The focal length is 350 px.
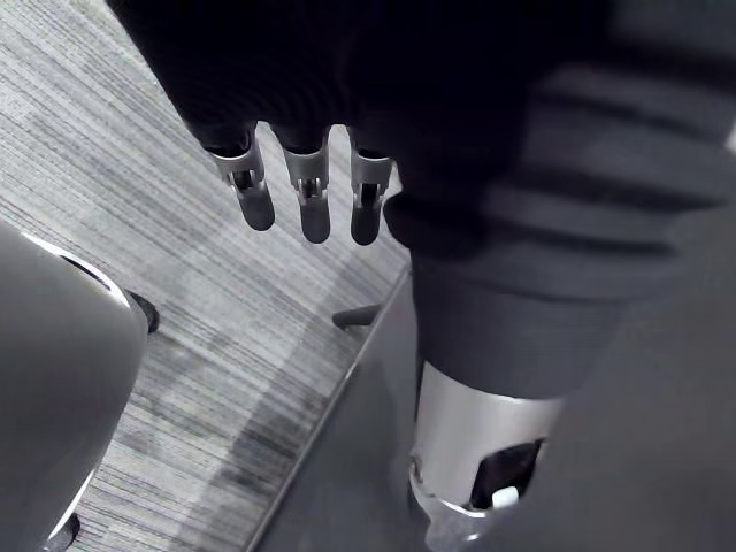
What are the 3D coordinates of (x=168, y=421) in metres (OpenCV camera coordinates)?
(-0.316, 0.206, 0.530)

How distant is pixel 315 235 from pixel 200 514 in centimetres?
55.3

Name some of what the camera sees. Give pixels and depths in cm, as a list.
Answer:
- striped floor (138,174): 51.9 cm

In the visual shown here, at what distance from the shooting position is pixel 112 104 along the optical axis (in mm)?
505

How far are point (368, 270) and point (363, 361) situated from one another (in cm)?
30.0

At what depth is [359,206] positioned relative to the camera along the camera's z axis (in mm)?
167

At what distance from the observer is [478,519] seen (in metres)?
0.105

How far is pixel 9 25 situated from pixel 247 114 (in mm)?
671

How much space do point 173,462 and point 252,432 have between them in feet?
0.385

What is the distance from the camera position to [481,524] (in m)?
0.111

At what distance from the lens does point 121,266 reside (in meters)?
0.507

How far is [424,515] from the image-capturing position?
10.2cm

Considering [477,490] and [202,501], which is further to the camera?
[202,501]

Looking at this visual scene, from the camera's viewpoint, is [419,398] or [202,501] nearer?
[419,398]

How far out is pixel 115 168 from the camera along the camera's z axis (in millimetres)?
506

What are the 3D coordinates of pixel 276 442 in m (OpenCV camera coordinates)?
(-0.175, 0.273, 0.610)

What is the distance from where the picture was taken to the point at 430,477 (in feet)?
0.301

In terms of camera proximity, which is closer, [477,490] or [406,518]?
[477,490]
